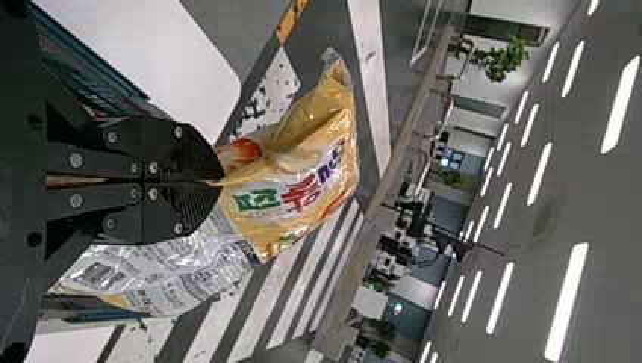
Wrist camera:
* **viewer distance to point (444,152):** 13.8 m
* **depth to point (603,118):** 4.3 m
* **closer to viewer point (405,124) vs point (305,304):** Point (305,304)
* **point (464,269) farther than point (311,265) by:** 5.5 m
